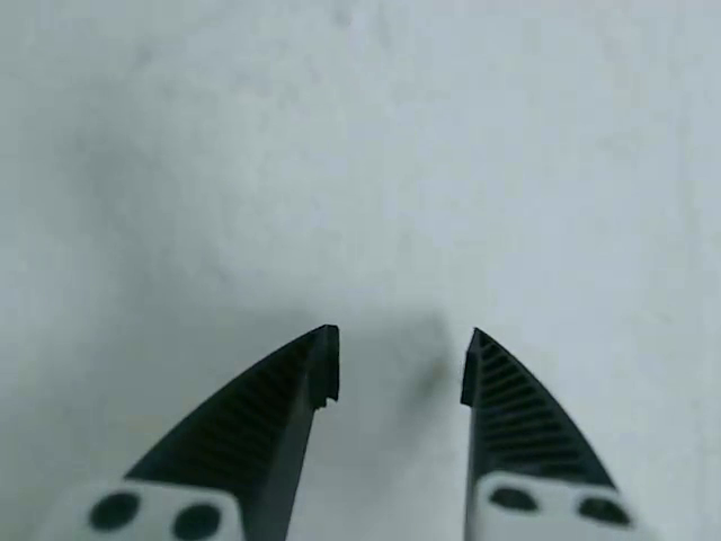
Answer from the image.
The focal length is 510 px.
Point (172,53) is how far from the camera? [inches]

5.8 in.

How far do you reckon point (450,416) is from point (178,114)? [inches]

4.5 in.

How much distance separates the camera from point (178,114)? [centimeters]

14.7 cm.

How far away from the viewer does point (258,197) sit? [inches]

5.7 in.

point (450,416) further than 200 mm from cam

No.

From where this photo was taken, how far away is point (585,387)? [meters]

0.135 m.

